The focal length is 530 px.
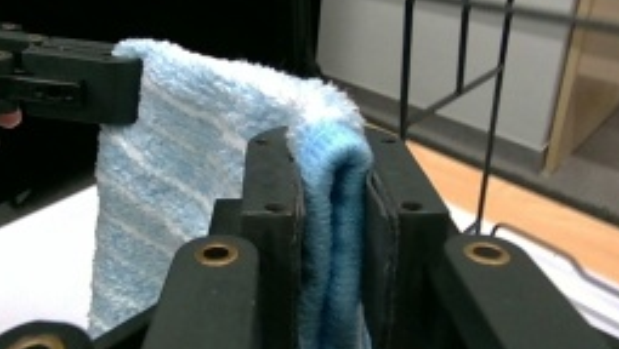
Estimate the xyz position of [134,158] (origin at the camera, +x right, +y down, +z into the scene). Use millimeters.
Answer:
(-61, -6, 181)

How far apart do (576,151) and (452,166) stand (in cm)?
127.3

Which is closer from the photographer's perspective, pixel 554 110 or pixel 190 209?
pixel 190 209

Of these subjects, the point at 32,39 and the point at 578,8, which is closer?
the point at 32,39

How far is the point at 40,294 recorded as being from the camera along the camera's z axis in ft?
1.483

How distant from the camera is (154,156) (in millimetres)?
177

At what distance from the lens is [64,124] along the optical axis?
151.3 cm

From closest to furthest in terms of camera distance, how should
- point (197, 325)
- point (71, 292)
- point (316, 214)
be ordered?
1. point (197, 325)
2. point (316, 214)
3. point (71, 292)

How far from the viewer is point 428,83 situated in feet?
5.816

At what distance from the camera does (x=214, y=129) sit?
156mm

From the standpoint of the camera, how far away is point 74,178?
1625 mm

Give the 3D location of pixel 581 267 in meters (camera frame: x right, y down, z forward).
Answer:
(0.225, 0.077, 0.460)

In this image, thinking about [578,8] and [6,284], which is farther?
[578,8]

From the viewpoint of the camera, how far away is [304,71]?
1671 mm

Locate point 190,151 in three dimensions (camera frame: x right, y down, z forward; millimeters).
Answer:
(-38, -8, 167)

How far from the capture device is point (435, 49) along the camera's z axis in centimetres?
169.6

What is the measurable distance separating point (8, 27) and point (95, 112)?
6.4 cm

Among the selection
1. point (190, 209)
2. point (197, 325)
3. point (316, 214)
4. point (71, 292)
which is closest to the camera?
point (197, 325)

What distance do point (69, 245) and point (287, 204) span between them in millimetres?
495

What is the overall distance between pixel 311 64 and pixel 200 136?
1.556 meters

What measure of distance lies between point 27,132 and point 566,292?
1.445 metres

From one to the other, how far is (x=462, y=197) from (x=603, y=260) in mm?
139

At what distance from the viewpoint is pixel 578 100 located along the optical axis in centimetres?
155.5
